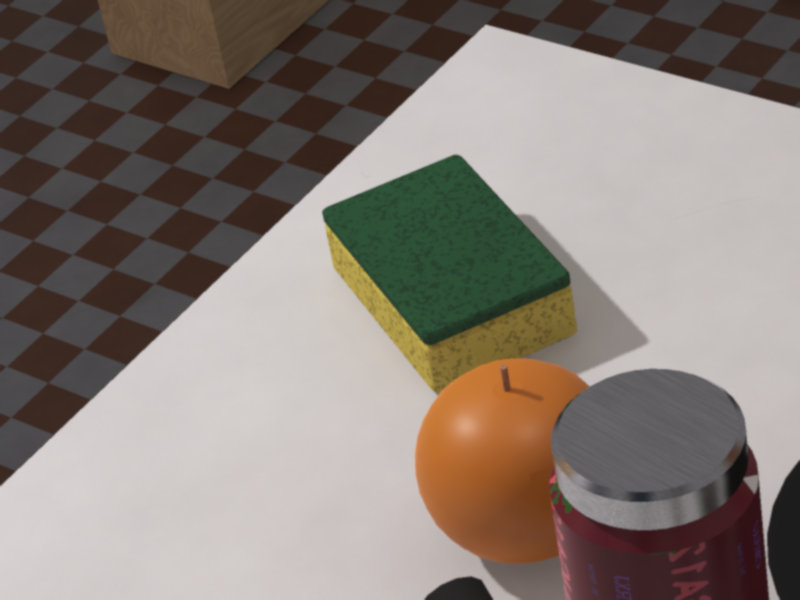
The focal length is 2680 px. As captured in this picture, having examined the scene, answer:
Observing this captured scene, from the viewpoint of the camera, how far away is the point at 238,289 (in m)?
1.07

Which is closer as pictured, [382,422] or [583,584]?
[583,584]

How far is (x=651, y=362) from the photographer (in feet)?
3.28

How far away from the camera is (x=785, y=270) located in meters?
1.03

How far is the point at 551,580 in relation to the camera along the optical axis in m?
0.92

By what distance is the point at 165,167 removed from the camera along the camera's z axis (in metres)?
2.69

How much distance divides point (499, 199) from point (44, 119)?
1.80 meters

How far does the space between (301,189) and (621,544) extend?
1883 millimetres

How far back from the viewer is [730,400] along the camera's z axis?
0.78 metres

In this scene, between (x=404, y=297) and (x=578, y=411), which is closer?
(x=578, y=411)

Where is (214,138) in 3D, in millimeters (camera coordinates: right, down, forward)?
(-188, -164, 2720)

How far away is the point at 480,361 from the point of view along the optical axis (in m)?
1.00

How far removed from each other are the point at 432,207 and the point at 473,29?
1779mm

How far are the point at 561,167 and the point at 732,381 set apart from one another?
0.15 m

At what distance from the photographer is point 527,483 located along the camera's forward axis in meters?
0.89

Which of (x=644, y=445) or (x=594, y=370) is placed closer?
(x=644, y=445)

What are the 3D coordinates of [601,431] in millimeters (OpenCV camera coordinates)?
(58, 38, 773)

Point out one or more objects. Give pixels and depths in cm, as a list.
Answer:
- sponge (449, 271): 101.0 cm
